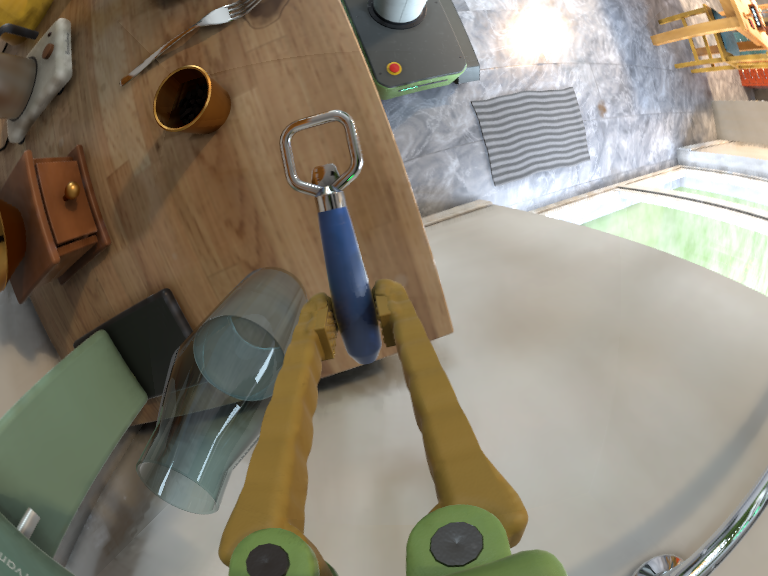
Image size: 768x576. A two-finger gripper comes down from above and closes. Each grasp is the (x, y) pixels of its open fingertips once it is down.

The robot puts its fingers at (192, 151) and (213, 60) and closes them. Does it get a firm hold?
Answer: Yes

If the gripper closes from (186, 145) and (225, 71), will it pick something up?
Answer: Yes

